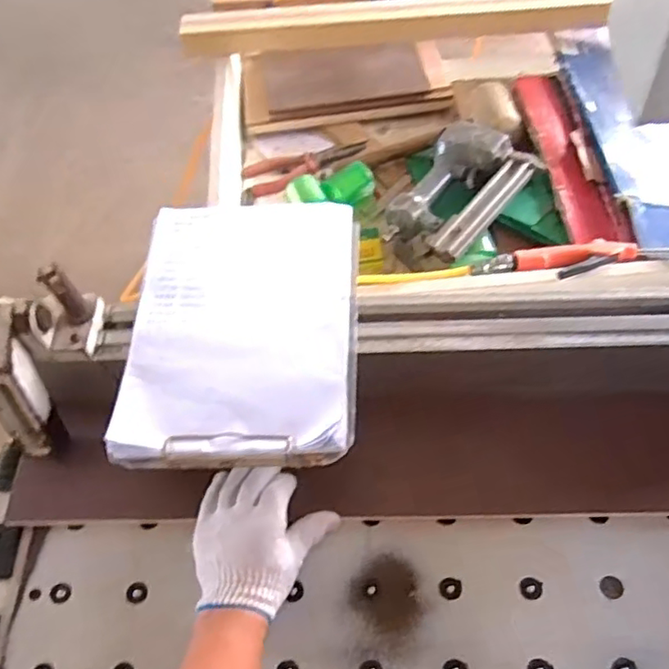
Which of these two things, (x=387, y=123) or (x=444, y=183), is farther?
(x=387, y=123)

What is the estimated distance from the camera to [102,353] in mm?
632

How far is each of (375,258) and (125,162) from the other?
1.61 m

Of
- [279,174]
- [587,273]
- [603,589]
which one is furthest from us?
[279,174]

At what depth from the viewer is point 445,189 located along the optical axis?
35.81 inches

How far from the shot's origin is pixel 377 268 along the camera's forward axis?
0.89 m

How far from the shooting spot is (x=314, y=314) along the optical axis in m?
0.62

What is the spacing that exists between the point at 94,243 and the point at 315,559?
1629mm

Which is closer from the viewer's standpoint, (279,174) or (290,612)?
(290,612)

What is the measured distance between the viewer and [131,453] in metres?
0.55

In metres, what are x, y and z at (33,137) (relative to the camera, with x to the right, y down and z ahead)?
(-1.087, -0.679, 2.491)

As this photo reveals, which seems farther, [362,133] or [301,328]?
[362,133]

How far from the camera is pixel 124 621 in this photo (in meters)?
0.56

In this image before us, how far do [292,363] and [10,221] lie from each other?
6.323 ft

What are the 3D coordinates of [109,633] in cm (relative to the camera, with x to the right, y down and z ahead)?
(-21.6, 28.8, 55.8)

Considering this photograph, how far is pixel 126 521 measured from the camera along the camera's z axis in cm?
62.3

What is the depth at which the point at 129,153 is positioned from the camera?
2.27m

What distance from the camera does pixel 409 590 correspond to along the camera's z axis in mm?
556

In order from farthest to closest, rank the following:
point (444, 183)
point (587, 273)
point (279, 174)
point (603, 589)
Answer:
point (279, 174) > point (444, 183) > point (587, 273) > point (603, 589)

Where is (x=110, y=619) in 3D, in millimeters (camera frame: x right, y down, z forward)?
(-216, 277, 566)

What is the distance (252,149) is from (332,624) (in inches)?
30.88

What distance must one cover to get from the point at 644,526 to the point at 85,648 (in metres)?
0.56

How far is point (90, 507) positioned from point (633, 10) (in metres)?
0.65
